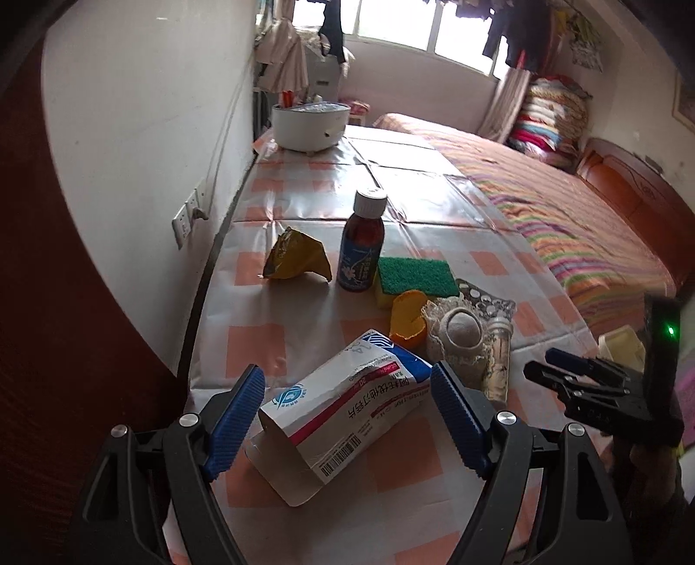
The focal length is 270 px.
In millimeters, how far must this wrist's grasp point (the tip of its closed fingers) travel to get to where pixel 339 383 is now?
45

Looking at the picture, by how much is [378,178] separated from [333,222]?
216 millimetres

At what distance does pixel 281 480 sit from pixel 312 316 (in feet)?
0.522

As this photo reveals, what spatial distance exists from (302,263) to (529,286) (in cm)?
34.8

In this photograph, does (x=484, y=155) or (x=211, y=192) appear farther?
(x=484, y=155)

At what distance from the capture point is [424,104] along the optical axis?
214.5cm

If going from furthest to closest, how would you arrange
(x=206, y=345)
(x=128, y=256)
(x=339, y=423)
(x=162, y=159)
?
1. (x=162, y=159)
2. (x=128, y=256)
3. (x=206, y=345)
4. (x=339, y=423)

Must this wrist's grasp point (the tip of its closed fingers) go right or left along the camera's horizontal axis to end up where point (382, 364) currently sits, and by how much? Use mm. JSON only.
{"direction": "right", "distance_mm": 26}

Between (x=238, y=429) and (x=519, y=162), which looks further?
(x=519, y=162)

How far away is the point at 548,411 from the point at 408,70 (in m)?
2.873

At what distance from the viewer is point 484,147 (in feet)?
3.415

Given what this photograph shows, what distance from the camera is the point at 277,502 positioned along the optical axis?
0.145 m

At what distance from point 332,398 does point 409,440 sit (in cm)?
8.6

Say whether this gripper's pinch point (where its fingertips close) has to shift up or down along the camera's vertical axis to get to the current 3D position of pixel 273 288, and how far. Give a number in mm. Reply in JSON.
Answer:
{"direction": "up", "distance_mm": 42}

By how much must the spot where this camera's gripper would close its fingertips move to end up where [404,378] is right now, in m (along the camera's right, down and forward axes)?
(0.042, 0.026, 0.056)

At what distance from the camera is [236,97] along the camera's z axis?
88.6cm

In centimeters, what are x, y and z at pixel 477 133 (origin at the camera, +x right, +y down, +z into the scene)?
(147.8, -183.6, 236.1)

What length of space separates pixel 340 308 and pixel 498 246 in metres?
0.325

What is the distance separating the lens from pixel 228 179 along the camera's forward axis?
970 millimetres

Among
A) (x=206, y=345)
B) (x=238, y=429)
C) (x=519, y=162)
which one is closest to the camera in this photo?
(x=238, y=429)

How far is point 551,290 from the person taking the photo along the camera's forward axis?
1.171 ft

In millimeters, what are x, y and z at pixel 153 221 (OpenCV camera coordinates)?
(-415, -158, 447)

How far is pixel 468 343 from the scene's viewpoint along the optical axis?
22.4cm

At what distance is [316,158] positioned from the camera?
57.0cm

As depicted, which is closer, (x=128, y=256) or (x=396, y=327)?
(x=396, y=327)

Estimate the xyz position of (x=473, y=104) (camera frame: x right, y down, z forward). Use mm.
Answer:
(1383, -2079, 2119)

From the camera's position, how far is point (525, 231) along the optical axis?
19.92 inches
